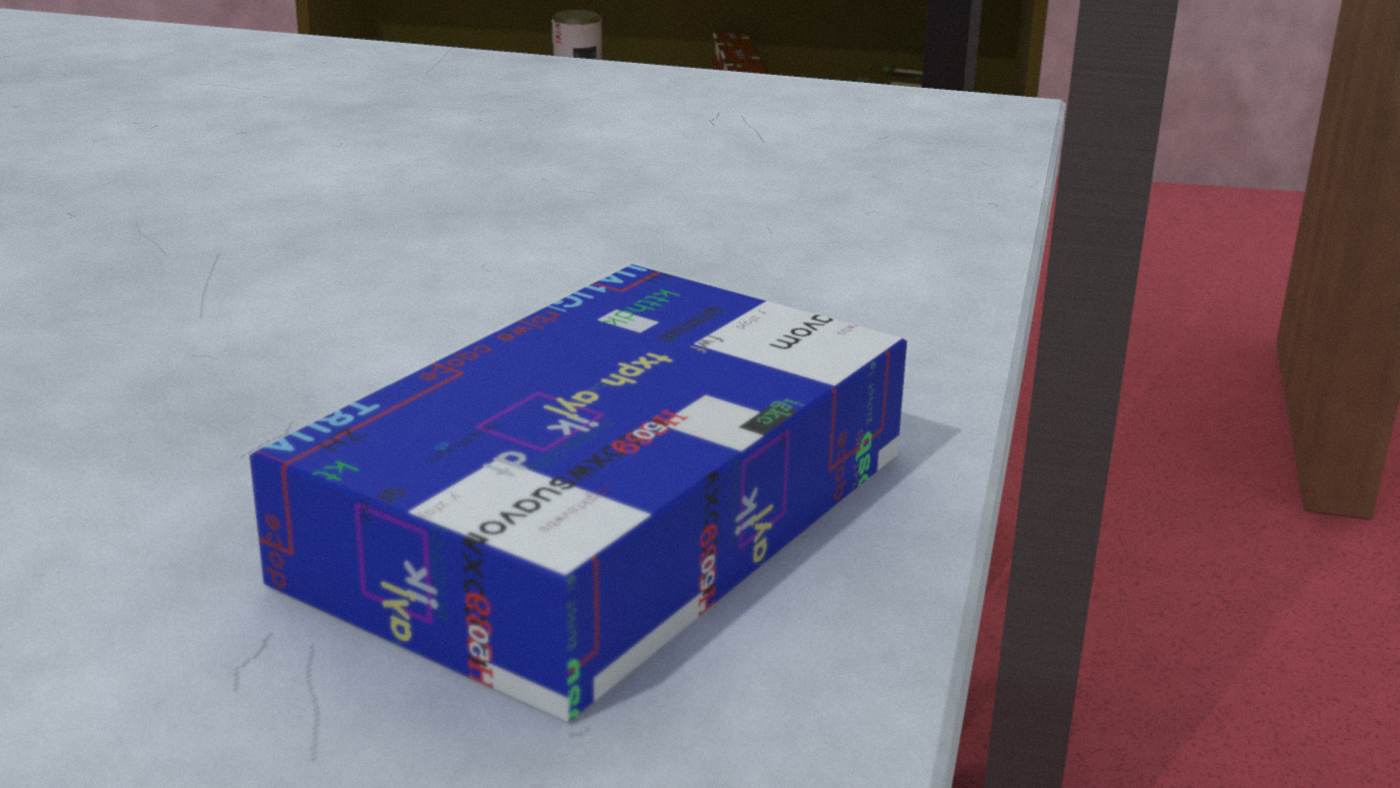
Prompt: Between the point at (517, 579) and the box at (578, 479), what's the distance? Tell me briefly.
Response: About 2.8 centimeters, straight-line.

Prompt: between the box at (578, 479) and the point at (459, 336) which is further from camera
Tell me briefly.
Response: The point at (459, 336), by depth.

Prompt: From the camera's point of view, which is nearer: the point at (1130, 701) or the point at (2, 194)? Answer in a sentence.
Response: I'd say the point at (2, 194).

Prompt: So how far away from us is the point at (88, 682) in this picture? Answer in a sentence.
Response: I'd estimate 27.7 centimeters.

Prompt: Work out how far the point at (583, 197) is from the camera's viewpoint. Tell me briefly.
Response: Depth: 50.3 centimeters.

